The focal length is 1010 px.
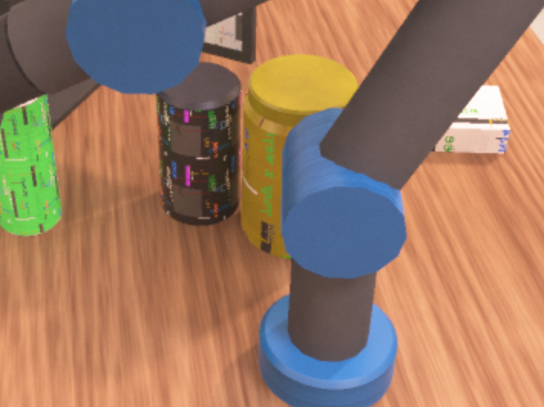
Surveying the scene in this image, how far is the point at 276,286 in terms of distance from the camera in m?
0.774

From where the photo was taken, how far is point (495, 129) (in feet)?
2.935

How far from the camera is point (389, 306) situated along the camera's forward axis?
0.763m

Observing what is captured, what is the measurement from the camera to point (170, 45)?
50.6cm

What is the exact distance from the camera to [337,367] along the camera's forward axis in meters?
0.669

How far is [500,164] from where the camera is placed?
35.44 inches

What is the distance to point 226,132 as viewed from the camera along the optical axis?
2.524 feet

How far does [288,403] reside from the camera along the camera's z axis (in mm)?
682

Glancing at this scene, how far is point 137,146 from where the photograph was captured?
0.906 meters
